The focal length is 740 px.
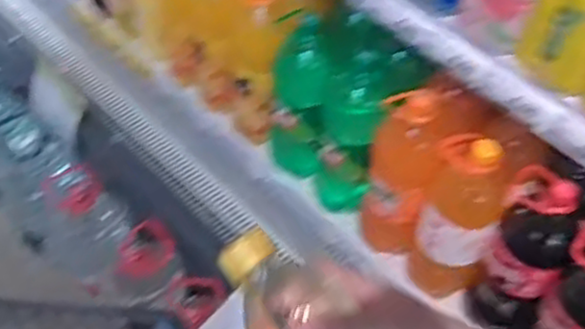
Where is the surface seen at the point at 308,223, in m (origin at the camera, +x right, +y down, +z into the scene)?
(0.027, 0.100, 1.254)

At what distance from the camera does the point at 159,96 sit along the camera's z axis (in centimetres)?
148.4

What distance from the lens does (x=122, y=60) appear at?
146.5 cm

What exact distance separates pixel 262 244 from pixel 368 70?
67.8 cm

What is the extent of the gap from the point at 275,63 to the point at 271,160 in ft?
0.74

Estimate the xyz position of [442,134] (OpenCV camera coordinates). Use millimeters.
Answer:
(199, -40, 986)

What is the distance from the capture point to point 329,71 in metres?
1.10

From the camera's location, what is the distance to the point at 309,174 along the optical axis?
4.277 feet

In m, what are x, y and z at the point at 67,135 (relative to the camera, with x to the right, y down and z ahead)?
(-0.434, -0.057, 1.432)

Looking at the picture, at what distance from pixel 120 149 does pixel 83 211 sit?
0.526ft

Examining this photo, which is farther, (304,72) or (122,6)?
(122,6)

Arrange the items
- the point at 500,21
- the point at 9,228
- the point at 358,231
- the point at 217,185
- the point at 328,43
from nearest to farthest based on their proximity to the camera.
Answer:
the point at 500,21
the point at 328,43
the point at 358,231
the point at 217,185
the point at 9,228

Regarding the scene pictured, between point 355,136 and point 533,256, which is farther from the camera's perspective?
point 355,136

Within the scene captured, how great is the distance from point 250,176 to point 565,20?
0.68m

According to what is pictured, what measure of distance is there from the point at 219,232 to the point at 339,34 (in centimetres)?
41.2

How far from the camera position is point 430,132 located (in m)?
0.99

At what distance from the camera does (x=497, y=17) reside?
87.6 centimetres

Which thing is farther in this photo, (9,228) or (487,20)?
(9,228)

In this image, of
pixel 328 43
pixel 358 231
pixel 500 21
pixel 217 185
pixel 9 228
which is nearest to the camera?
pixel 500 21

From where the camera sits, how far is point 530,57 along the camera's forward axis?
0.86m

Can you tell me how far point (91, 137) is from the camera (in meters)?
1.41

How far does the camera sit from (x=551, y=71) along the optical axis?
33.03 inches

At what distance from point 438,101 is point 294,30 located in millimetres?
258
